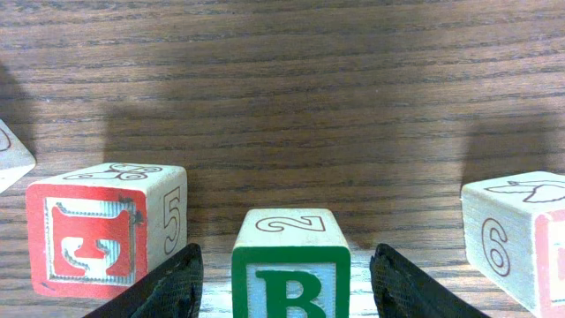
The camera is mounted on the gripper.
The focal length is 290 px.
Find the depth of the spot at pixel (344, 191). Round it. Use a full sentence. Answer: The distance from the camera to the spot at pixel (344, 191) is 10 centimeters.
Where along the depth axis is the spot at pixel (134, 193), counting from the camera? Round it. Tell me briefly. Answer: The spot at pixel (134, 193) sits 7 centimeters from the camera.
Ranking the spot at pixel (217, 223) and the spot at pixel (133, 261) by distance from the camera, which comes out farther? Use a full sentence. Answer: Between the spot at pixel (217, 223) and the spot at pixel (133, 261), the object deeper in the scene is the spot at pixel (217, 223).
